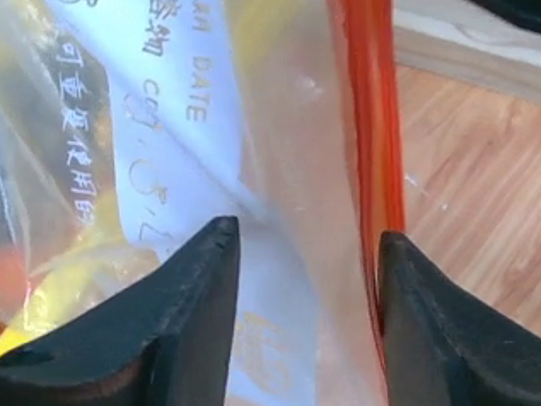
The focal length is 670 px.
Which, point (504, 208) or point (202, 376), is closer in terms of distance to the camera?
point (202, 376)

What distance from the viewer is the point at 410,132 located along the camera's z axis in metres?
0.511

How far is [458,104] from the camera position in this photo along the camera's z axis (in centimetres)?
51.9

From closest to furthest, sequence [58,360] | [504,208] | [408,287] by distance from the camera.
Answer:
1. [58,360]
2. [408,287]
3. [504,208]

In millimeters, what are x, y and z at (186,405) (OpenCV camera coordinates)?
(-11, 28, 94)

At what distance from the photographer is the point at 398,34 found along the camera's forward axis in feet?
1.598

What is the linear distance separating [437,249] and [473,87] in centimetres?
13.7

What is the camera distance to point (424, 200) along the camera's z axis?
1.637ft

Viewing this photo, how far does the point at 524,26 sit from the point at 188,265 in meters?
0.071

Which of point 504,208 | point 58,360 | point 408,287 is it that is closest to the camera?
point 58,360

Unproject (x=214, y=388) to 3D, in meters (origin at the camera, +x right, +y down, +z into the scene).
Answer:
(-0.010, 0.032, 0.121)

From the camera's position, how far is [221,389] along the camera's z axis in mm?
131

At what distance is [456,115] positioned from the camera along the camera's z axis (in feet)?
1.695

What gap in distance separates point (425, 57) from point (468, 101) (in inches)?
2.01

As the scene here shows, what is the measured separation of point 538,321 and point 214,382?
418mm

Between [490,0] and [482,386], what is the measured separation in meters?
0.072

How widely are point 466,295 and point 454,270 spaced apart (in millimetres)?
401

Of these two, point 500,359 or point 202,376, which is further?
point 202,376

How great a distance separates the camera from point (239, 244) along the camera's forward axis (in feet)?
0.519

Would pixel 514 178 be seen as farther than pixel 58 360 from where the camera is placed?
Yes

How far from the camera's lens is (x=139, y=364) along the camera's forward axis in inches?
2.94

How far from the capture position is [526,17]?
0.357 ft

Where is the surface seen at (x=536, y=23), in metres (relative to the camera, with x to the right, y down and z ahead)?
(0.045, -0.030, 0.108)
